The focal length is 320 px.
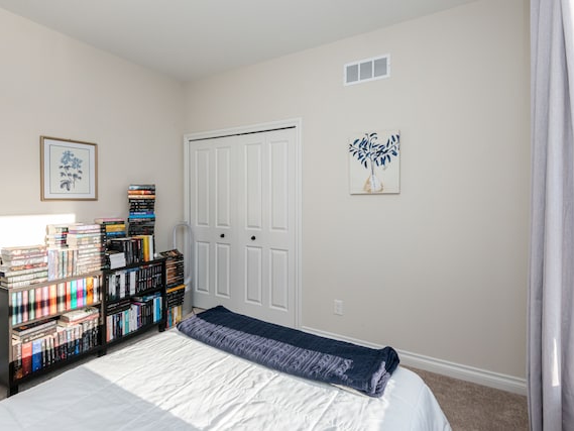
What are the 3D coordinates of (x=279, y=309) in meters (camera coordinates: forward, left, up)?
(3.32, 0.07, -0.96)

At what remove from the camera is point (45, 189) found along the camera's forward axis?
2.70 meters

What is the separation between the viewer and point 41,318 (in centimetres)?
233

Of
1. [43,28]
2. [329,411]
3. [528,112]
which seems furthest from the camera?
[43,28]

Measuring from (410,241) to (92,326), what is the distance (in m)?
2.67

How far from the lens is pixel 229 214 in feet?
11.9

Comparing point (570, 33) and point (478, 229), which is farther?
point (478, 229)

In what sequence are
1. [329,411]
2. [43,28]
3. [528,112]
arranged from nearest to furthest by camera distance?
[329,411]
[528,112]
[43,28]

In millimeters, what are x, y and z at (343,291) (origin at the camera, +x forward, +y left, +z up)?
(2953, -515, -688)

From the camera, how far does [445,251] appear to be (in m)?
2.51

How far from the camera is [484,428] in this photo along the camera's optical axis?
1.90 meters

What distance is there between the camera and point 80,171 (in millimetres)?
2951

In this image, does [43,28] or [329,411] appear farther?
[43,28]

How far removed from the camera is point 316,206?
10.1 ft

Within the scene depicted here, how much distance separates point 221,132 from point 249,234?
119 cm

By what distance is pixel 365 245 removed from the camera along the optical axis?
2.83 m

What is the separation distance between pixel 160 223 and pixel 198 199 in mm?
502

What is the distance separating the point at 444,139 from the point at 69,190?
3.17 m

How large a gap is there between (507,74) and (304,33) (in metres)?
1.60

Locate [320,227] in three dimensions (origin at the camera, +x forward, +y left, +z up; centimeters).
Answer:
(305, -31, -11)

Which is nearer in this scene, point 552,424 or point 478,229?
point 552,424

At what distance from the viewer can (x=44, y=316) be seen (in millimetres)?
2343

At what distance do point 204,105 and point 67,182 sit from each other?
5.44ft
